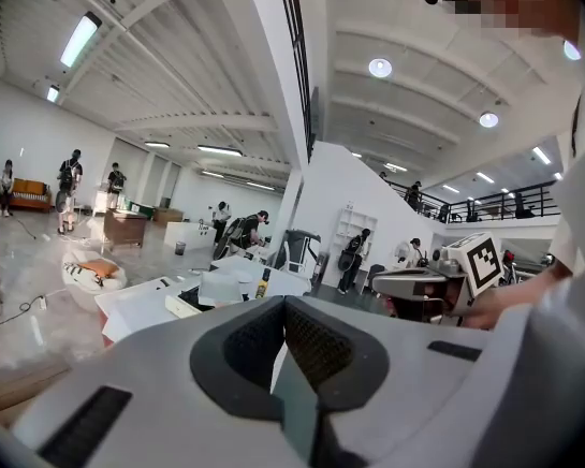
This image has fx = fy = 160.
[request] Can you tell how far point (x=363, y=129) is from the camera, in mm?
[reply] I'd say 5844 mm.
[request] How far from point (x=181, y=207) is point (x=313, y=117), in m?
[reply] About 5.865 m.
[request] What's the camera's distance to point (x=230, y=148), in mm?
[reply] I'd say 2939 mm.
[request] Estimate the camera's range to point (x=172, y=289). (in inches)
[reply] 24.7 in from the camera.
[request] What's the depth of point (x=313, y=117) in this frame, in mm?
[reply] Roughly 4801 mm from the viewpoint.
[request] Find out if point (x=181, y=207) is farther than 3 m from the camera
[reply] yes
